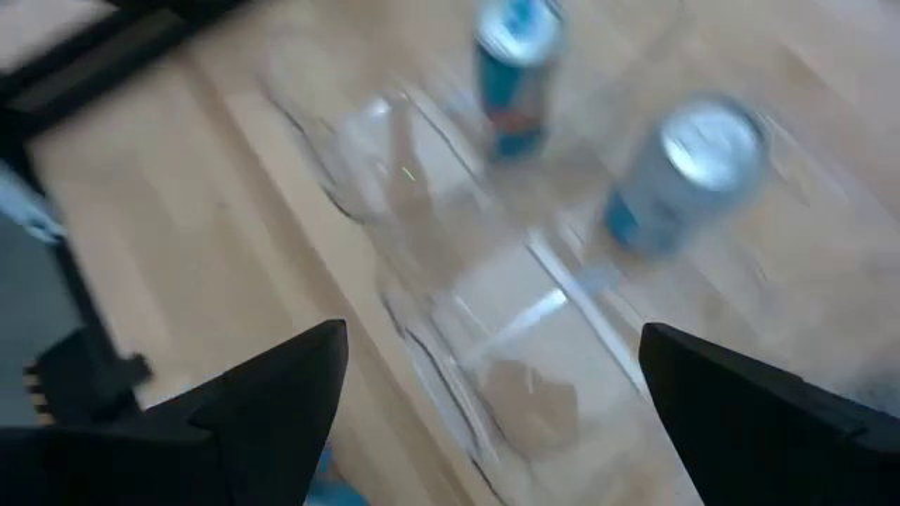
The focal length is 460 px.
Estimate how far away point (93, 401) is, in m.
0.36
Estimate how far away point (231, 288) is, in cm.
37.9
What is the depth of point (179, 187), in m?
0.41
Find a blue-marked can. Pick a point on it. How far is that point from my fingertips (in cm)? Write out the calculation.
Where the fingertips would meet: pixel (496, 333), depth ≈ 10.9 cm
Blue-marked can: pixel (521, 23), depth ≈ 25.3 cm
Forward = object depth - fingertip depth = 25.3 - 10.9 = 14.4 cm
Right of the fingertips ≈ 2.8 cm
Down from the fingertips ≈ -14.9 cm
Total distance = sqrt(forward^2 + right^2 + down^2) = sqrt(14.4^2 + 2.8^2 + (-14.9)^2) = 20.9 cm
